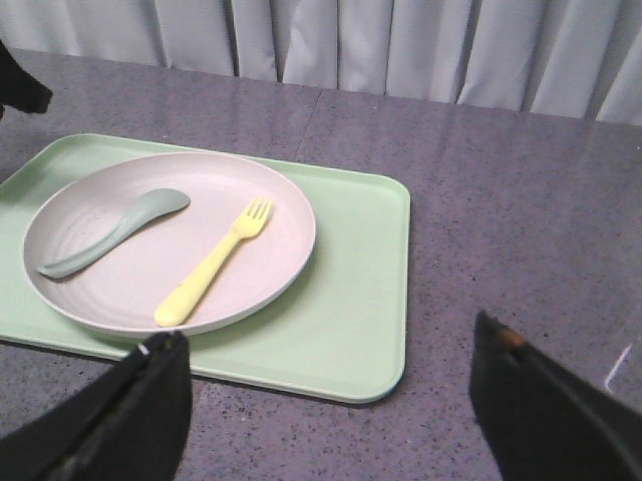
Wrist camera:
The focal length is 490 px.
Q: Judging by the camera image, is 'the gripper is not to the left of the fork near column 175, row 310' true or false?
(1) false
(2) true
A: 2
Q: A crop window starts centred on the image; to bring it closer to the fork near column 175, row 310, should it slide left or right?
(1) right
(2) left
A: 2
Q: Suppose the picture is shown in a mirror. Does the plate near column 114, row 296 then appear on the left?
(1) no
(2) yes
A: 1
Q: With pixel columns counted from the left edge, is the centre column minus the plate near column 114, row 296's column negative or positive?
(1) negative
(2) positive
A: 2
